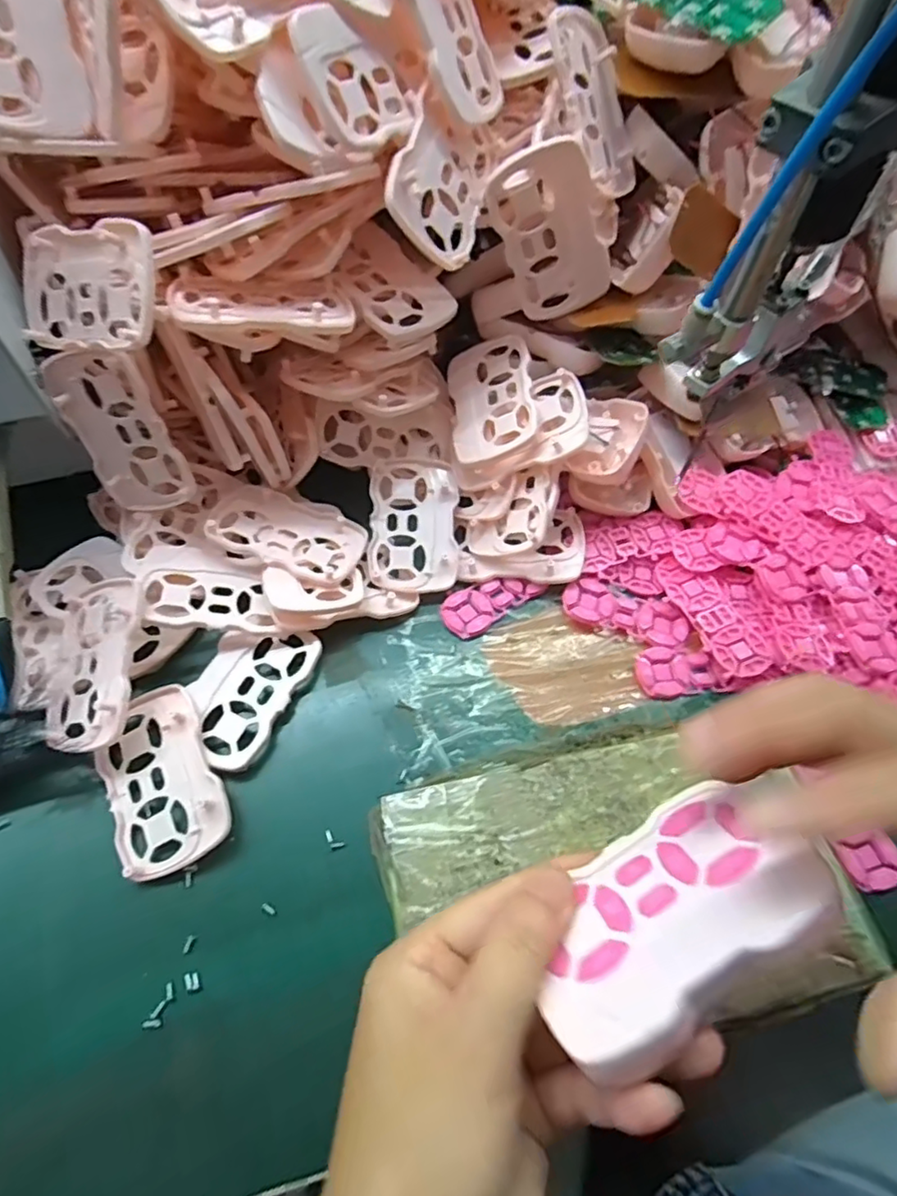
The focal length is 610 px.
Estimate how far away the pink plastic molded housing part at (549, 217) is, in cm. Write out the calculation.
Opposite edges: (527, 148), (585, 305)
Physical size ~ 9.4 cm
Size in the image = sqrt((585 - 527)**2 + (305 - 148)**2) = 167 px
Depth = focal length * physical size / size in the image = 610 * 9.4 / 167 = 34.3 cm
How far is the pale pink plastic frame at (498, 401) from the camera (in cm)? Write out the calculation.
Opposite edges: (492, 340), (492, 462)
Physical size ~ 7.7 cm
Size in the image = 462 - 340 = 122 px
Depth = focal length * physical size / size in the image = 610 * 7.7 / 122 = 38.5 cm
